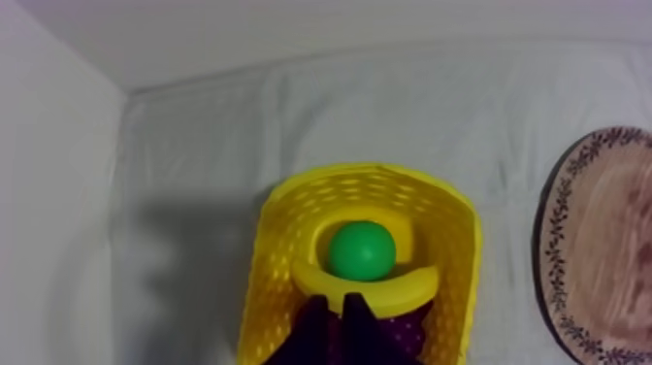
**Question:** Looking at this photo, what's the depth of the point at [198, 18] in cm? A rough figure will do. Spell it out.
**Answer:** Thirty-nine centimetres

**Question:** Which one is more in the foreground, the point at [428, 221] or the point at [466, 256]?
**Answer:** The point at [466, 256]

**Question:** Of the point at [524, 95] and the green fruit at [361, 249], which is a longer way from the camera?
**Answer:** The point at [524, 95]

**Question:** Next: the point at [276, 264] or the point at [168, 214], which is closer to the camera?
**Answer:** The point at [276, 264]

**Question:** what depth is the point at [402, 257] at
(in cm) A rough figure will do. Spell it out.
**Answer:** Thirty-eight centimetres

